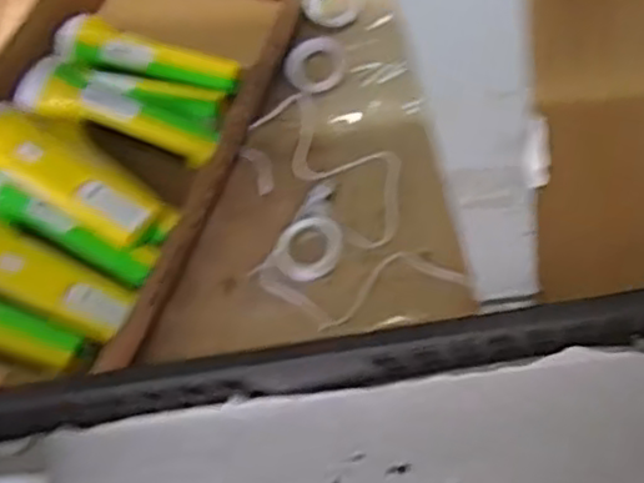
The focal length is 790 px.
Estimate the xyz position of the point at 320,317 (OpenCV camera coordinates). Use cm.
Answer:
(0.5, 6.3, 72.6)

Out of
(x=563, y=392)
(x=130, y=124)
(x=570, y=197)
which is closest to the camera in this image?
(x=563, y=392)

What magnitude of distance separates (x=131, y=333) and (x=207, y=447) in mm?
109

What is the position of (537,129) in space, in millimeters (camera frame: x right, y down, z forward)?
(87, -45, 308)

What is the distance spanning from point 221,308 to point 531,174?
0.474 m

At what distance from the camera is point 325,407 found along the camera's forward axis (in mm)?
685

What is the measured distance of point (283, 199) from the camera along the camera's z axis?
2.551 feet

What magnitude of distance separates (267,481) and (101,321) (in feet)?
0.595

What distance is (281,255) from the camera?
0.747 m

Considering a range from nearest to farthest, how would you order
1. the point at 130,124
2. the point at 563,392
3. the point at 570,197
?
the point at 563,392 → the point at 570,197 → the point at 130,124

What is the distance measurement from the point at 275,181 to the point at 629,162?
33.3cm

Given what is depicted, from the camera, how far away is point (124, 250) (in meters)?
0.713

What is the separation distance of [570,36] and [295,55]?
10.92 inches

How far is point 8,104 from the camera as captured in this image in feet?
2.461

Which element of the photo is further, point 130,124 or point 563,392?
point 130,124

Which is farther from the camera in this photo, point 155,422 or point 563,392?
point 155,422

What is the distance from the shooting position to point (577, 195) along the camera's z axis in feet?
2.254

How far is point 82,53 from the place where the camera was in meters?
0.815

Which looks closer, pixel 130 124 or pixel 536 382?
pixel 536 382

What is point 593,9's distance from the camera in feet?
2.399

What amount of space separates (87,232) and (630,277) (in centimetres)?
46.2

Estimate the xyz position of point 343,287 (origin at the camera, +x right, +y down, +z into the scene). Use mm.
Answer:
(25, 38, 720)

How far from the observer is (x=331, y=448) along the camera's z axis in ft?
2.228
